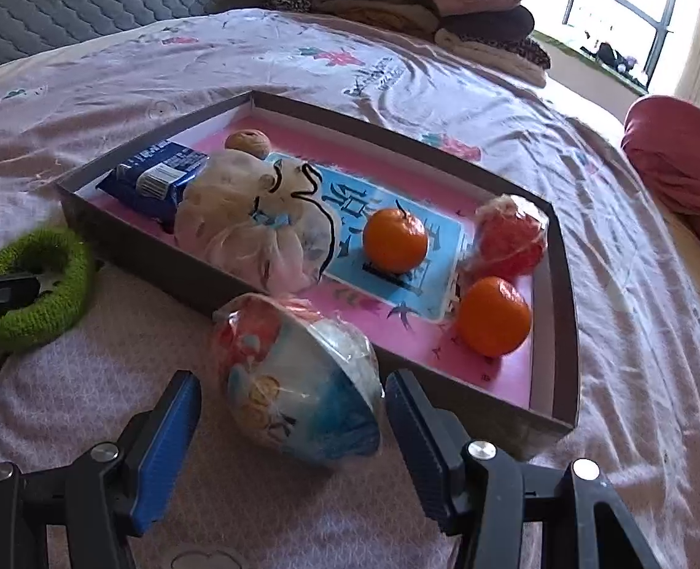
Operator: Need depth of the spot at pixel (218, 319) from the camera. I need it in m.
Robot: 0.119
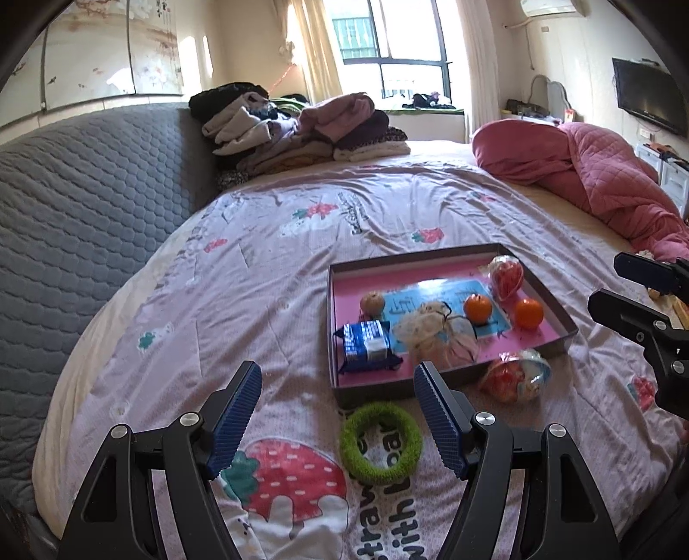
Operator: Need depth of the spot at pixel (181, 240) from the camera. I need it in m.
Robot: 0.665
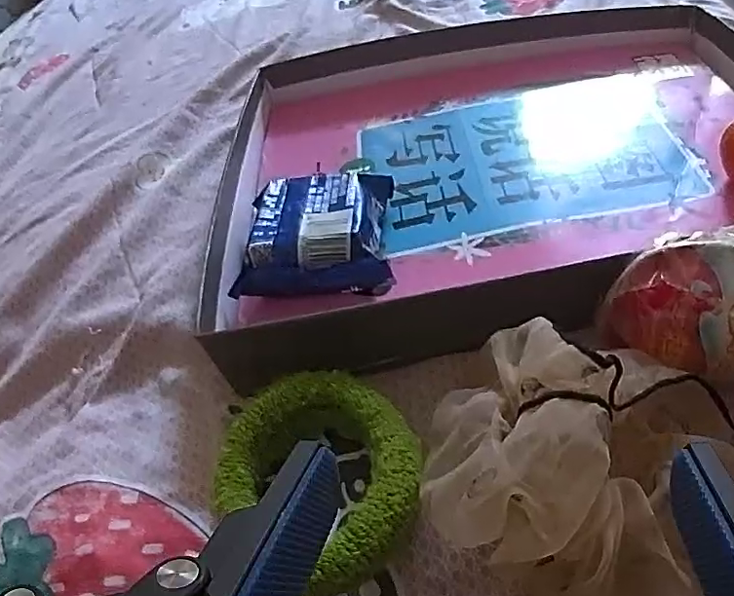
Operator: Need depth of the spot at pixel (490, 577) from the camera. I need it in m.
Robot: 0.166
